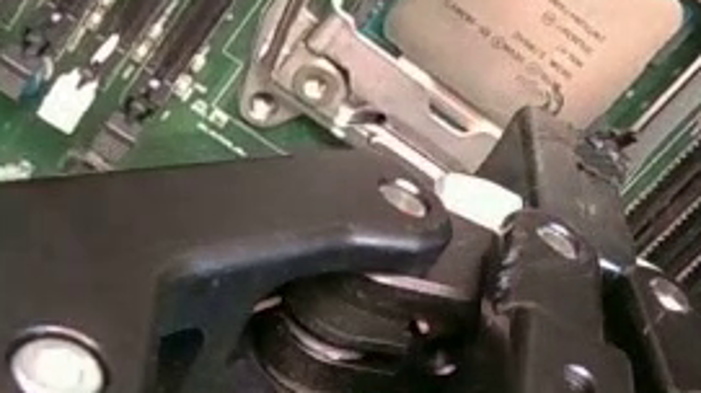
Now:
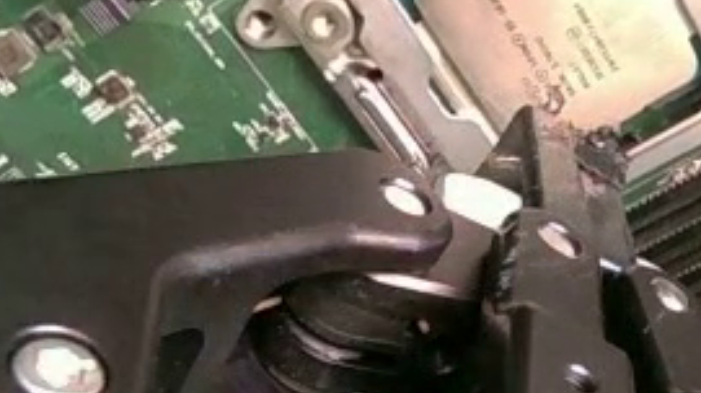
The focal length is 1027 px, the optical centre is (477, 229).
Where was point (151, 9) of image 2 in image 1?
[163, 122]
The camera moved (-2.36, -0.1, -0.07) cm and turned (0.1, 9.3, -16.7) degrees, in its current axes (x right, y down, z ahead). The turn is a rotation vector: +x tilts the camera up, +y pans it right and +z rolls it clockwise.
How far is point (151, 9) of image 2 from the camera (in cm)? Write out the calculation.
Same point in image 1: (163, 122)
Lens distortion: small
Corrected for the turn = (163, 122) rotated by (-0.1, -9.3, 16.7) degrees = (20, 1)
Shift in x = 20 - 151 = -131 px
Pixels from centre = 20 - 477 = -457 px
Depth = (focal length × move right - pixels from centre × move ahead) / shift = (1027 × (-2.36) - (-457) × (-0.07)) / (-131) = (-2423.72 - 31.99) / (-131) = -2455.71 / (-131) = 18.7 cm
